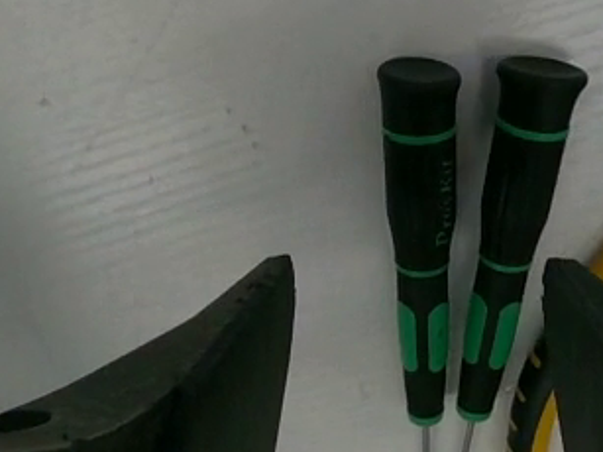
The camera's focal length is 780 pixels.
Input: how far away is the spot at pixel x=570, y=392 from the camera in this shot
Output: 12.1 cm
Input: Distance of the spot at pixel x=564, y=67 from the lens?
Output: 15.8 cm
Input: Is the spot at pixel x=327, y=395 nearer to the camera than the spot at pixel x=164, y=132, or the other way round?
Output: the spot at pixel x=164, y=132
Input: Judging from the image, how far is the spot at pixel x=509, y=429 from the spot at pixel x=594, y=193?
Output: 6.8 cm
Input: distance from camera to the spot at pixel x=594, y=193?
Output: 18.0 cm
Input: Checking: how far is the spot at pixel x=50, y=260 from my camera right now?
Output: 19.8 cm
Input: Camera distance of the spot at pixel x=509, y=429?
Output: 20.5 cm
